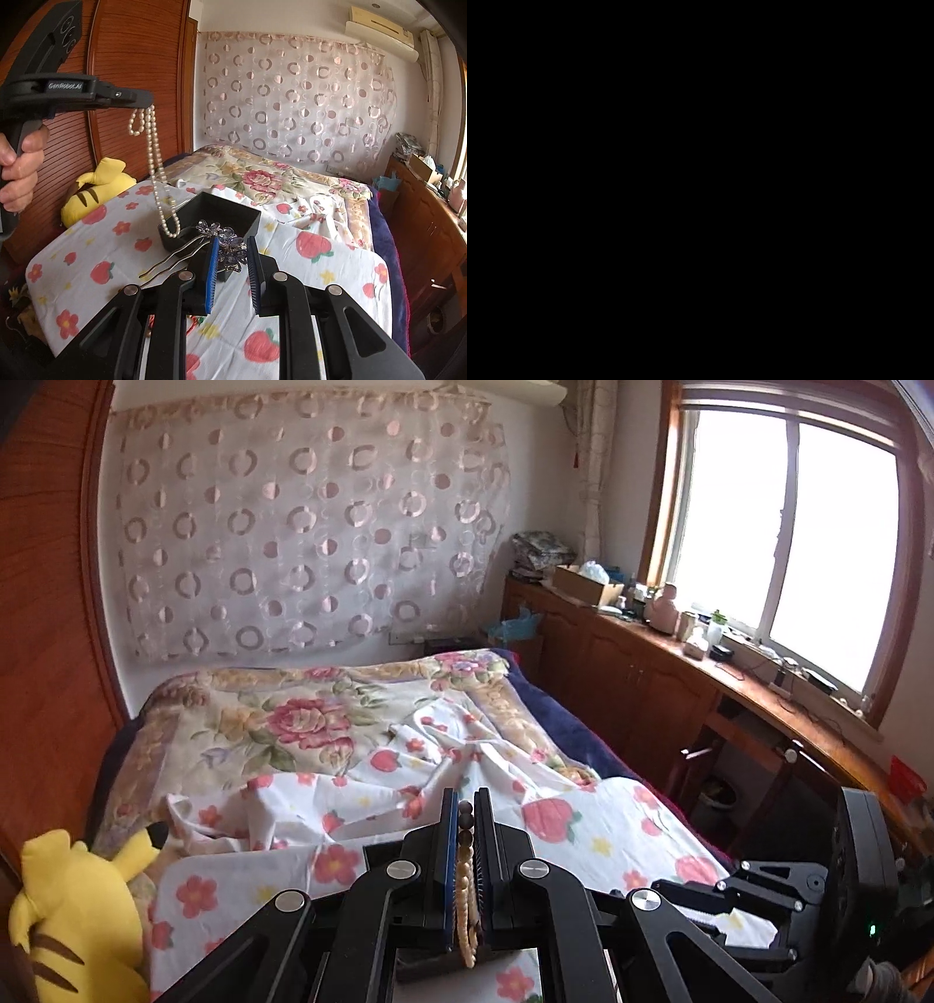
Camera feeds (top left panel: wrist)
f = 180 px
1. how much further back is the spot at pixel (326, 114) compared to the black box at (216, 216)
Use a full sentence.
The depth of the spot at pixel (326, 114) exceeds that of the black box at (216, 216) by 1.23 m.
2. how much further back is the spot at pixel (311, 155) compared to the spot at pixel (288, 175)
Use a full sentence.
The depth of the spot at pixel (311, 155) exceeds that of the spot at pixel (288, 175) by 0.68 m.
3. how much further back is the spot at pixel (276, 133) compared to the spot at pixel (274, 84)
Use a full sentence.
The depth of the spot at pixel (276, 133) exceeds that of the spot at pixel (274, 84) by 0.28 m.
